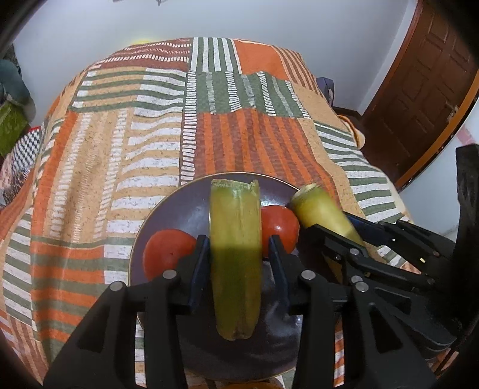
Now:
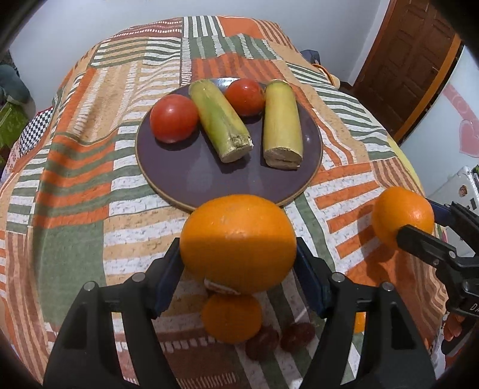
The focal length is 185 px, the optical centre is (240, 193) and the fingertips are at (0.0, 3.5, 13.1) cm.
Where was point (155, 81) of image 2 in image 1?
[148, 147]
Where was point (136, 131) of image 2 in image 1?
[127, 255]
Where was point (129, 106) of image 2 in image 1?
[115, 189]
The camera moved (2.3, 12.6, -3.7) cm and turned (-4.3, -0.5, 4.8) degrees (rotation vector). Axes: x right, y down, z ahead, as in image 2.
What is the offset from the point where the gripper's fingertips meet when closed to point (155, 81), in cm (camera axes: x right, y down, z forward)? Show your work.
Same point in image 1: (148, 147)
Lens distortion: too large to triangulate
Estimated depth ≈ 22.5 cm
Right of the camera ≈ -13.2 cm
Down from the camera ≈ -17.4 cm
Offset = (right, down, depth) - fingertips = (-13.2, -17.4, 22.5) - (0.0, 3.5, 13.1) = (-13.2, -20.9, 9.4) cm
Between the fingers? no
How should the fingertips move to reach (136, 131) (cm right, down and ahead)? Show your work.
Same point in image 1: (127, 255)
Lens distortion: too large to triangulate
Estimated depth ≈ 17.6 cm
Right of the camera ≈ -11.8 cm
Down from the camera ≈ -7.0 cm
Offset = (right, down, depth) - fingertips = (-11.8, -7.0, 17.6) - (0.0, 3.5, 13.1) = (-11.8, -10.5, 4.5) cm
Between the fingers? no
